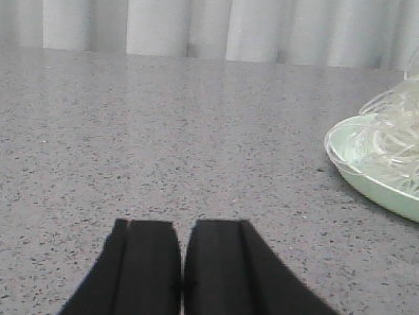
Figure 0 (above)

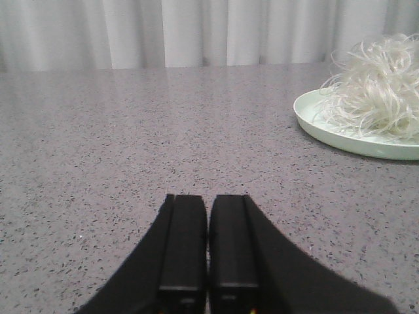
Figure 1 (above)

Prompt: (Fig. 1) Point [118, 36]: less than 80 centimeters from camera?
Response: Yes

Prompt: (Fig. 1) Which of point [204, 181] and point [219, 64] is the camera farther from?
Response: Point [219, 64]

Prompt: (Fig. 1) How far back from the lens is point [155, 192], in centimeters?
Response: 26.4 centimeters

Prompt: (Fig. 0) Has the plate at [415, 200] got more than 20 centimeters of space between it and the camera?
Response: Yes

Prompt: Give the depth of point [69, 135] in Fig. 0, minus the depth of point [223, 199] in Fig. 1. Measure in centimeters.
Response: 30.6 centimeters

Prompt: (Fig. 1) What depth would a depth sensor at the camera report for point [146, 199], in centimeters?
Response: 25.6 centimeters

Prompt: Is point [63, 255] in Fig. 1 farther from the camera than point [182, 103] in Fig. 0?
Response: No

